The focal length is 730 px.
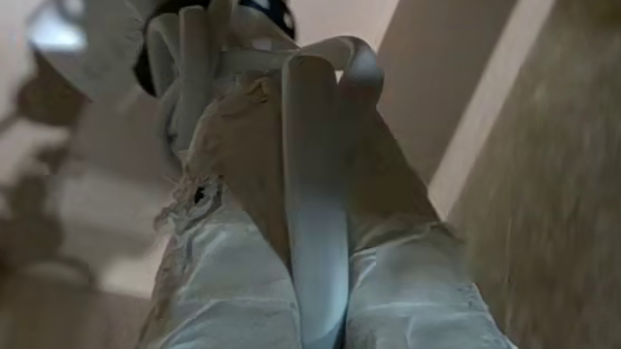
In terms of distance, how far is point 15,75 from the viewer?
411 millimetres

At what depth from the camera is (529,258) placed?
478mm

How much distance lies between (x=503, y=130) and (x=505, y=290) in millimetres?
114

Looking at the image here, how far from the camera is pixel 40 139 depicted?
16.91 inches

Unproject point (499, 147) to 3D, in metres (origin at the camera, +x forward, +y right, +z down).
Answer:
(0.531, 0.132, -0.020)

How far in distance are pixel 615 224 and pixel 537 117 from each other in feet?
0.34

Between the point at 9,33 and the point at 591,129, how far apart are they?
0.35 metres

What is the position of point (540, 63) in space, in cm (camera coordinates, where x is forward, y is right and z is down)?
(51.2, 15.5, -7.7)

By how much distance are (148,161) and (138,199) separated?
0.03m

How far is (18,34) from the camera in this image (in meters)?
0.40

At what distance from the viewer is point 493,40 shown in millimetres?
364

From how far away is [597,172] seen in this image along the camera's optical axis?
44.6 cm

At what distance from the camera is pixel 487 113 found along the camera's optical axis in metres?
0.37

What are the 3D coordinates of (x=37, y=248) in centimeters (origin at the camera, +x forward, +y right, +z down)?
(45.6, -17.7, 4.8)

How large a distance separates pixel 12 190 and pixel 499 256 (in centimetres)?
32.0

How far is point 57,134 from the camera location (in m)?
0.43

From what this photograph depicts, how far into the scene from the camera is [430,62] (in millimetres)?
410

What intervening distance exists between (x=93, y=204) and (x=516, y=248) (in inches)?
10.83
